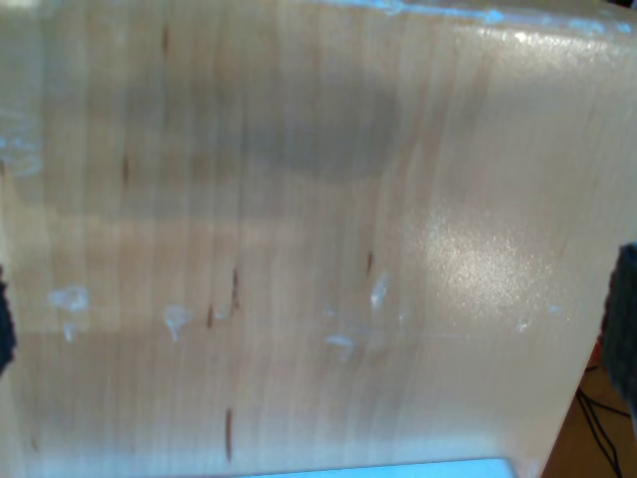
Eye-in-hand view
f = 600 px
Tell me the distance between the camera and pixel (66, 270). I need it in centimetres. Tell me briefly. It's roughly 12 cm from the lens.
Compute the depth of pixel (497, 315) in camera coordinates. I need it in centimetres. Tell me briefly. 14 cm from the camera.
What's the distance from my viewpoint to pixel (445, 146), in centimetres? Tell me briefly. I'd say 12 cm.
what is distance of pixel (450, 110) to the camera
I need it in centimetres. Tell me briefly. About 12 cm.
Which is farther away in this picture, pixel (477, 304) or pixel (103, 44)? Tell me briefly. That would be pixel (477, 304).
If you stretched a string from pixel (103, 44) straight to pixel (445, 146), how long would it be, in centimetres? Tell me briefly. That's roughly 6 cm.
How far does the camera sit from pixel (48, 35), in centimetres? Tell me briefly. That's 10 cm.
